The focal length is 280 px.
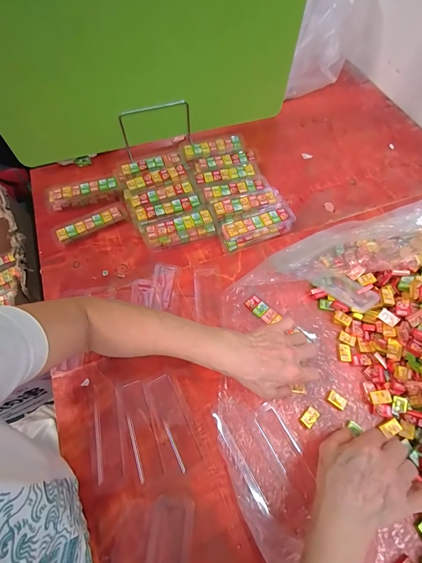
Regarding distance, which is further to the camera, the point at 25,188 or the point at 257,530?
the point at 25,188

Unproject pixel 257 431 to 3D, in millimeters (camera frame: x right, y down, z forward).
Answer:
(65, 207, 387)

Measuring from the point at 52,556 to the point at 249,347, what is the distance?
0.260m

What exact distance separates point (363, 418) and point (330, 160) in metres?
0.535

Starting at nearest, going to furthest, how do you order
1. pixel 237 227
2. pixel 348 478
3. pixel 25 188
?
pixel 348 478, pixel 237 227, pixel 25 188

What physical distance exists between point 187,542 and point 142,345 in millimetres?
237

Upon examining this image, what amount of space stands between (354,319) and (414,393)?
0.124 meters

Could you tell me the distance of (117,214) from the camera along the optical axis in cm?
54.5

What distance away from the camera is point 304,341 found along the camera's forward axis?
388mm

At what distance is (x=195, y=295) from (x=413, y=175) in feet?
1.864

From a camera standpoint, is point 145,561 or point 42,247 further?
point 42,247

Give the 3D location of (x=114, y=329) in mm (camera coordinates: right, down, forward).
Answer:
(-117, 57, 336)

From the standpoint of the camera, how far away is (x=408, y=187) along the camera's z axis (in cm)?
61.6

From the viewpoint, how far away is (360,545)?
0.904 feet

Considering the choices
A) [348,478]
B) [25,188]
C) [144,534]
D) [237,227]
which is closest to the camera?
[348,478]

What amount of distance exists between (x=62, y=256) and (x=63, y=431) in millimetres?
289

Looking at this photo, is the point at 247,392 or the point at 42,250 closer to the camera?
the point at 247,392

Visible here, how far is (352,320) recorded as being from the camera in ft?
1.465

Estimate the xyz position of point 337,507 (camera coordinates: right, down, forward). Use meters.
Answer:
(0.129, 0.231, 0.286)

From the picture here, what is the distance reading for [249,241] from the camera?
0.523 meters

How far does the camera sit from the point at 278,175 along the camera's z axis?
0.602 m

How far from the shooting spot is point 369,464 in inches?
12.05

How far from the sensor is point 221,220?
534mm
